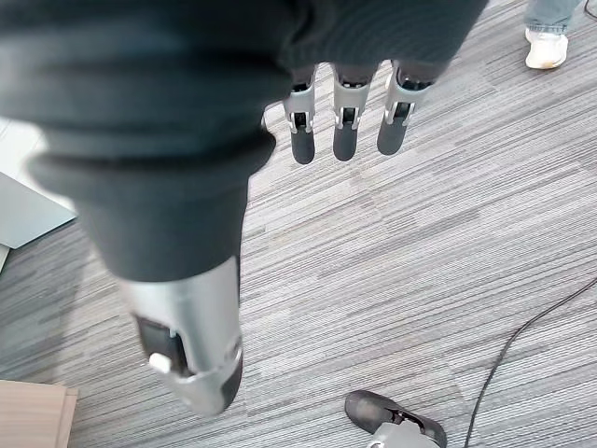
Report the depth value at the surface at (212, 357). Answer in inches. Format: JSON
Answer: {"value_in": 2.9}
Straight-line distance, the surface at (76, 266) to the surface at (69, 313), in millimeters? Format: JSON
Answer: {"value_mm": 217}
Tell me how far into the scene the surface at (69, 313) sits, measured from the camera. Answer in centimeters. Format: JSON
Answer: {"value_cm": 107.4}
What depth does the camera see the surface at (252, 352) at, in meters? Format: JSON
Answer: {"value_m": 0.720}
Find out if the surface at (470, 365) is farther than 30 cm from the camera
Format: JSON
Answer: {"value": true}
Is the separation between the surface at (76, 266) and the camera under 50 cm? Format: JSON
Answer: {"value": false}
